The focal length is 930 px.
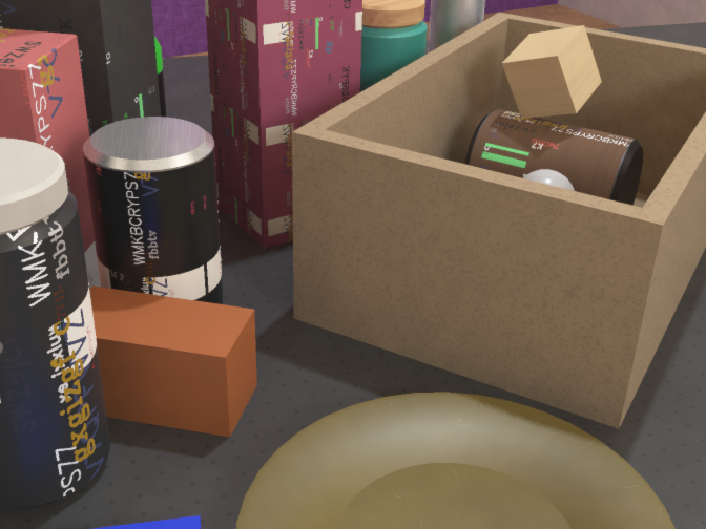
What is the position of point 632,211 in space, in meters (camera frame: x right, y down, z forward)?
(0.131, -0.025, 0.428)

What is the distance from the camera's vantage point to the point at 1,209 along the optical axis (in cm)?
34.9

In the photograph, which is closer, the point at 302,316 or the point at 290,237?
the point at 302,316

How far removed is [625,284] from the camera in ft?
1.442

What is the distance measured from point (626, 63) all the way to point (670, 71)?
33 mm

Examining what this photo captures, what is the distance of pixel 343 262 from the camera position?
0.522 metres

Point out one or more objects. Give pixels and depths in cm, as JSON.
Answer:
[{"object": "cube", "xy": [553, 72], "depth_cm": 60.8}, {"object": "jar", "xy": [9, 324], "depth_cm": 36.9}, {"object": "block", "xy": [174, 360], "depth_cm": 45.0}, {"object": "can", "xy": [156, 208], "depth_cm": 46.8}]

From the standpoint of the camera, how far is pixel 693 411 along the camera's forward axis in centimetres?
49.1

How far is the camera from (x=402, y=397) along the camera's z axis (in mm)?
473

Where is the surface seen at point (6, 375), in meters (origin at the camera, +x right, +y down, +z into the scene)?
(-0.139, 0.045, 0.380)

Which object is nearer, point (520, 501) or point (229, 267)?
point (520, 501)

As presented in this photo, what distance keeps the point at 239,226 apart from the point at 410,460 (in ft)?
0.883

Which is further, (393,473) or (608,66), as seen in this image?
(608,66)

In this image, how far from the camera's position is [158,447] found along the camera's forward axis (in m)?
0.459

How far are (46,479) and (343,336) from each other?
192 mm

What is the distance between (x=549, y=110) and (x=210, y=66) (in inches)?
9.14

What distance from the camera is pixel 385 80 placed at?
1.897ft

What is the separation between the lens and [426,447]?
17.78 inches
